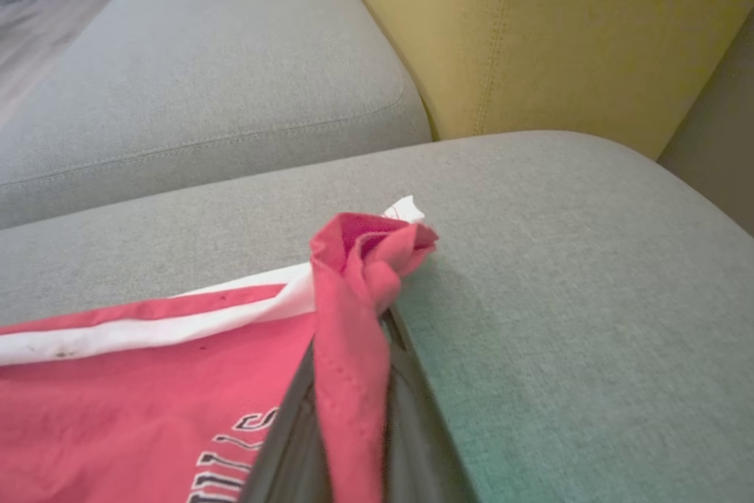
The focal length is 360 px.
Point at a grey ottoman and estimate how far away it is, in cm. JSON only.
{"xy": [227, 78], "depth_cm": 41.5}
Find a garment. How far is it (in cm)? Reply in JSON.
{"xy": [124, 425], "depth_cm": 13.3}
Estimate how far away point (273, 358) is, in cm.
15.0
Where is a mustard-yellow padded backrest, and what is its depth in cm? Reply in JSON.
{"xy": [585, 57], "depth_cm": 33.9}
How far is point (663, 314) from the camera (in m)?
0.175
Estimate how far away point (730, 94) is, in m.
0.379
